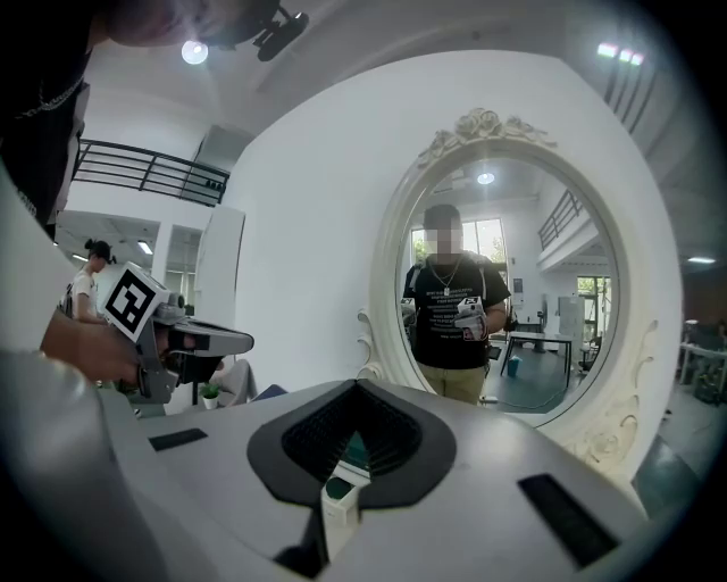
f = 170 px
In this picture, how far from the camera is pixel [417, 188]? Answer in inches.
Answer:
12.8 inches
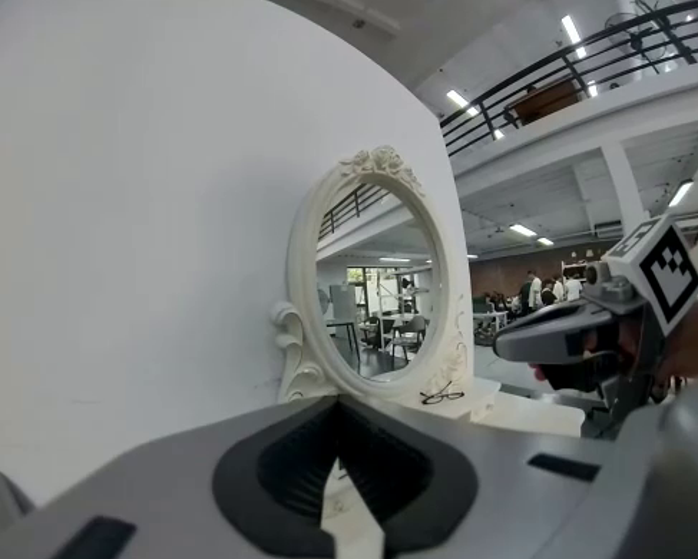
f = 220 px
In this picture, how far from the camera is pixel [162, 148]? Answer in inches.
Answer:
12.8 inches
